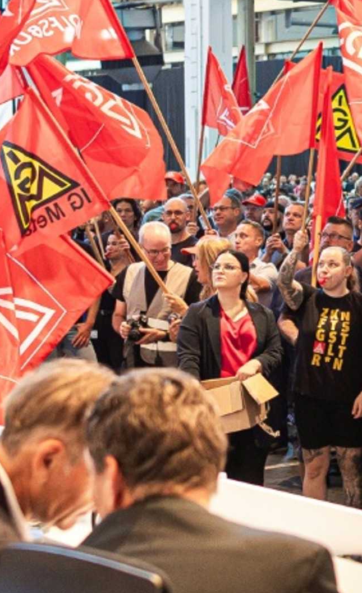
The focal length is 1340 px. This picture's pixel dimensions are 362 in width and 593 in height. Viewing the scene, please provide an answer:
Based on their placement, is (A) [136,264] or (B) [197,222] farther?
(B) [197,222]

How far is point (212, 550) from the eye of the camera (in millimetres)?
2200

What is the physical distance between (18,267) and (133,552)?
15.6ft

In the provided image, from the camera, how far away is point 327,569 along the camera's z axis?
2240mm

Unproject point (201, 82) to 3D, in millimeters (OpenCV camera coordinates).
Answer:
(283, -2914, 18201)

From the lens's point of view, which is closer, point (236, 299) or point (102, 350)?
point (236, 299)

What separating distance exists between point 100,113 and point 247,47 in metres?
14.3

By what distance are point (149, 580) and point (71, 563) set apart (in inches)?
5.6

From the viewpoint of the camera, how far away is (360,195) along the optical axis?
14878mm

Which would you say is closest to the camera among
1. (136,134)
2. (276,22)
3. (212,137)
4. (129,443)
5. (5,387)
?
(129,443)

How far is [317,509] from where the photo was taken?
169 inches

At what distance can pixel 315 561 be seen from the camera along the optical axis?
2.23 m

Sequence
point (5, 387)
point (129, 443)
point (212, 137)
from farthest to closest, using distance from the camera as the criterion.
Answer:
point (212, 137)
point (5, 387)
point (129, 443)

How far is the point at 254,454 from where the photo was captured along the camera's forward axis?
6715 mm

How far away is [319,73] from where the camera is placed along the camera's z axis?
345 inches

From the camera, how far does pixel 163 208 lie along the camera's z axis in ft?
32.0

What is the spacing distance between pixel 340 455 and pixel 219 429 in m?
4.73

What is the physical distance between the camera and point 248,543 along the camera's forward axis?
2.21 m

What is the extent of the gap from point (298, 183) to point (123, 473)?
67.4 feet

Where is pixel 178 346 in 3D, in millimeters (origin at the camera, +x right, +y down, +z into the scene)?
(-14, 253, 6799)

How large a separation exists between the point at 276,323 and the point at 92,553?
5400 millimetres

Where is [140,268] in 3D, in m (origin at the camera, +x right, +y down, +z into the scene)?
(-0.24, -0.17, 7.98)
